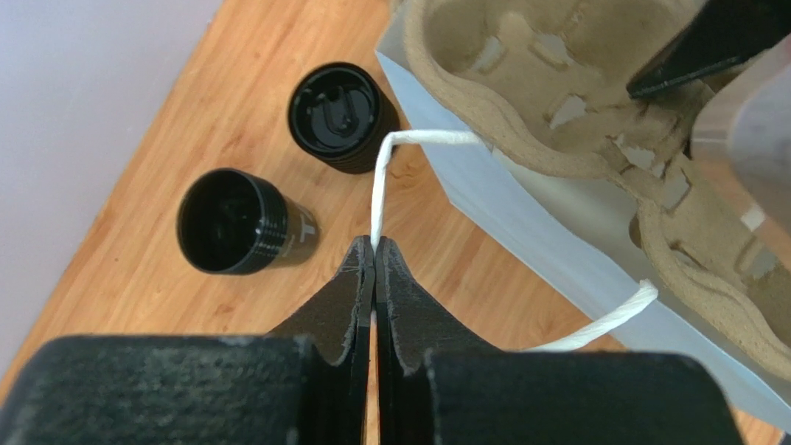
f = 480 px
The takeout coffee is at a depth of 44 cm.
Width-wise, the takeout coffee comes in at 10 cm.
